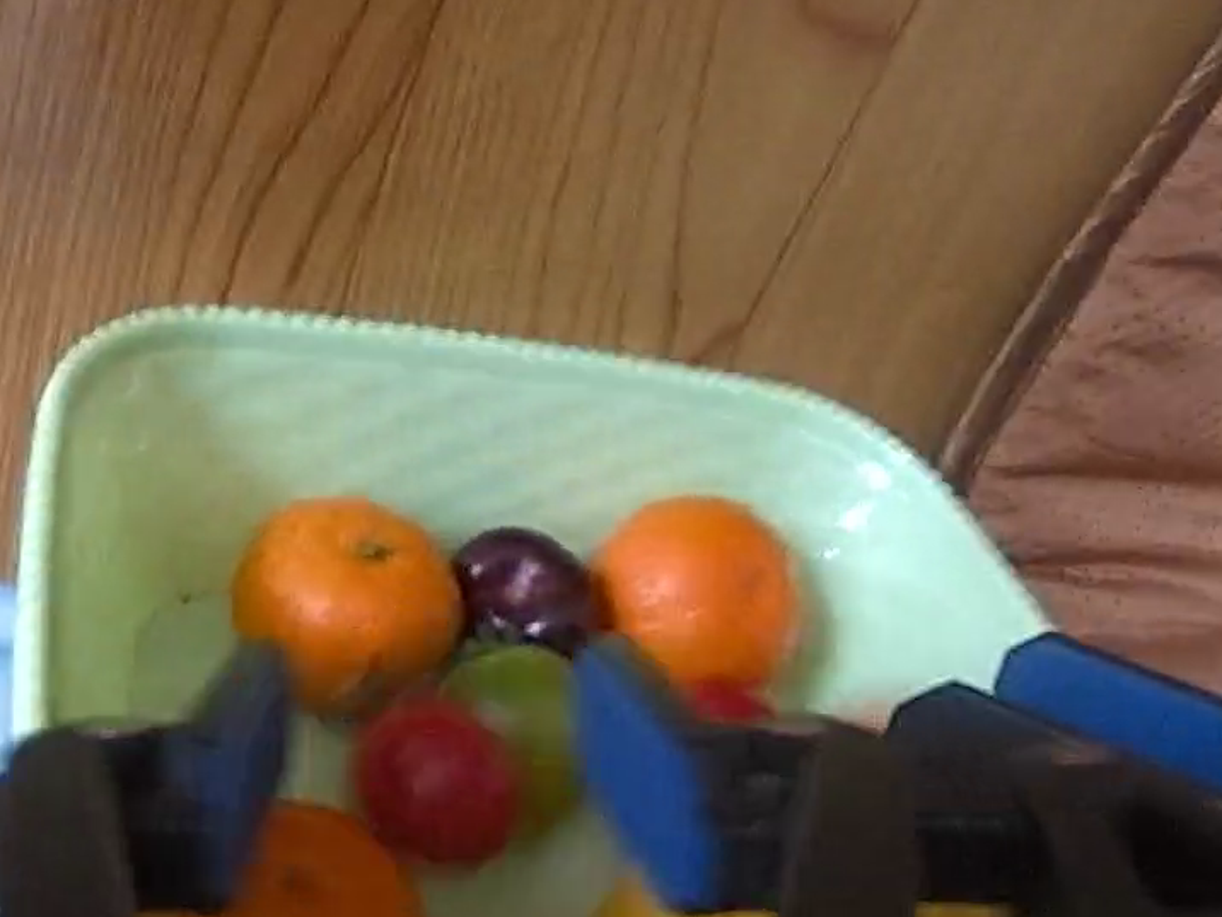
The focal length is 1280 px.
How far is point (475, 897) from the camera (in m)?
0.176
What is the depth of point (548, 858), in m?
0.184
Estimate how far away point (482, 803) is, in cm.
17.2
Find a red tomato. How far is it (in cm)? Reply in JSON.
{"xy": [437, 781], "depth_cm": 17.2}
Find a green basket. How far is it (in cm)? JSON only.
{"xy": [181, 426], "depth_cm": 20.7}
